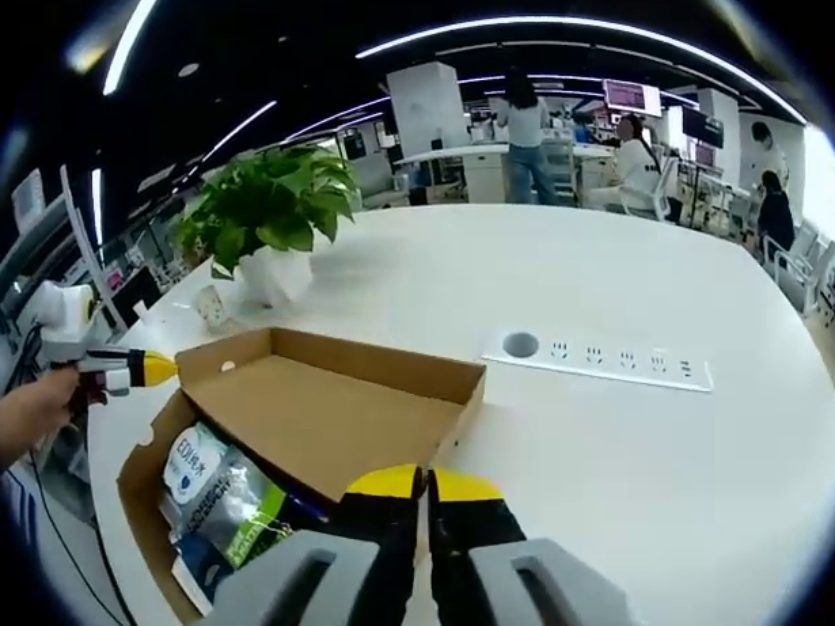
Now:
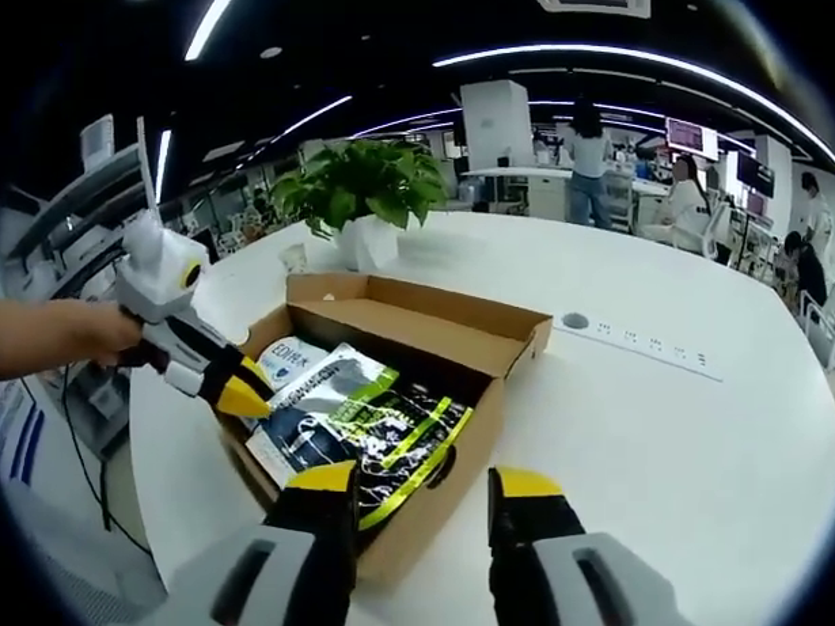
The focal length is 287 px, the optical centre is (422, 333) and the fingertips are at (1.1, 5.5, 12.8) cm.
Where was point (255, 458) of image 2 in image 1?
[183, 589]
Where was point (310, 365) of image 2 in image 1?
[206, 475]
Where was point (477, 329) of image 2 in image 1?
[402, 390]
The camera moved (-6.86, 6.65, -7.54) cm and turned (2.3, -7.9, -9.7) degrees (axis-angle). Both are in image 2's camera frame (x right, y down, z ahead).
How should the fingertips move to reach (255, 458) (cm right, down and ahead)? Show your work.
Match in image 1: (183, 589)
Lens distortion: too large to triangulate
Depth by eye ≈ 18.1 cm
Right of the camera ≈ -13.0 cm
Down from the camera ≈ 9.8 cm
Offset = (right, down, depth) - fingertips = (-13.0, 9.8, 18.1) - (1.1, 5.5, 12.8) = (-14.1, 4.3, 5.3) cm
Between the fingers? no
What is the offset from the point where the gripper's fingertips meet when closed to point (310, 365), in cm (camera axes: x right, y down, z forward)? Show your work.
Match in image 1: (206, 475)
Lens distortion: too large to triangulate
Depth by eye ≈ 27.0 cm
Right of the camera ≈ -11.2 cm
Down from the camera ≈ 3.3 cm
Offset = (right, down, depth) - fingertips = (-11.2, 3.3, 27.0) - (1.1, 5.5, 12.8) = (-12.3, -2.2, 14.2) cm
Between the fingers? no
